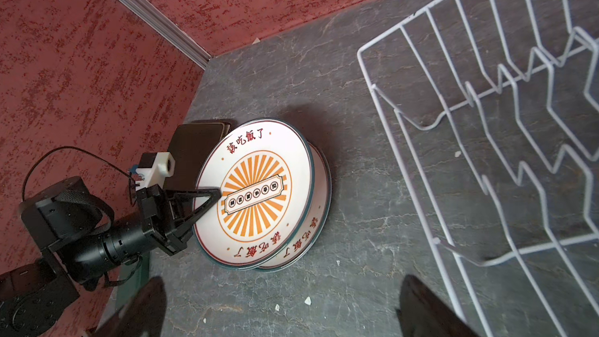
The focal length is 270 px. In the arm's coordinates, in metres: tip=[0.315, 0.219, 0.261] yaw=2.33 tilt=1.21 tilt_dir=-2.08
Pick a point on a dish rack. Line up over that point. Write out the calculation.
Dish rack: pixel (589, 12)
Spot straight below the gripper: (440, 327)
Error right in the picture ≈ 0.230 m
Error up in the picture ≈ 0.249 m
Picture right, in the arm's axes = (cos(yaw), sin(yaw)) = (cos(2.33), sin(2.33)) = (-0.688, 0.725)
Picture up, in the arm's axes = (-sin(yaw), cos(yaw)) = (-0.725, -0.688)
Move = error right × picture right + error up × picture up = 0.230 × (-0.688, 0.725) + 0.249 × (-0.725, -0.688) = (-0.339, -0.005) m
Target = tip + move = (0.315, 0.219) + (-0.339, -0.005) = (-0.024, 0.214) m
Length of the move = √((-0.339)² + (-0.005)²) = 0.339 m
Lined up already (within 0.02 m)? 0.339 ≥ 0.02, so no
